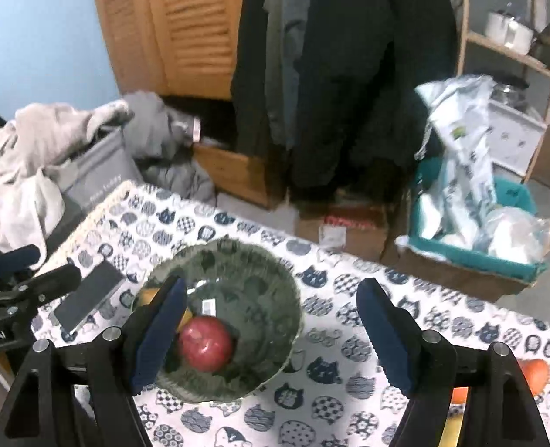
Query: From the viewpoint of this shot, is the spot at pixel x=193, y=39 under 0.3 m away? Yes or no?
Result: No
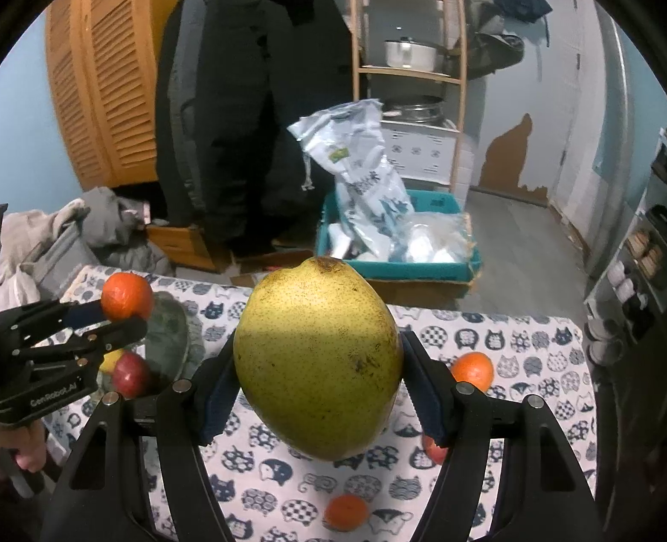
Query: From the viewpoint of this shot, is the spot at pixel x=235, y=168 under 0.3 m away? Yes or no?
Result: No
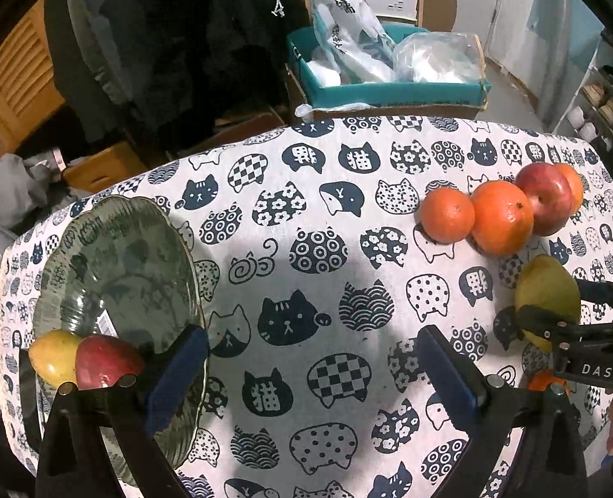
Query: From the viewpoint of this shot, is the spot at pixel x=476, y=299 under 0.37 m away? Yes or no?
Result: Yes
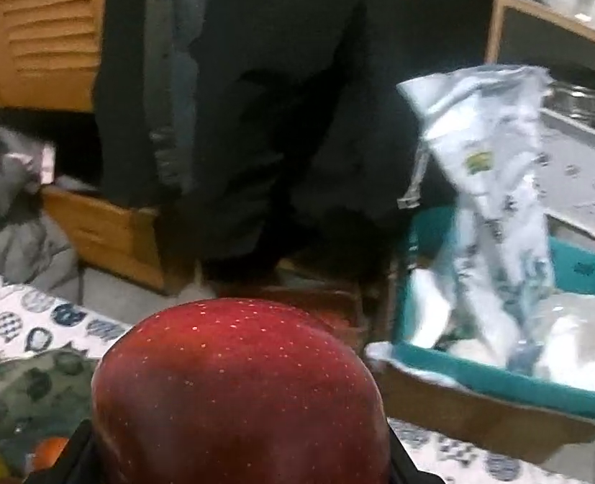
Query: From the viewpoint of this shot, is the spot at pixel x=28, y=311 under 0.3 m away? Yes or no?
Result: No
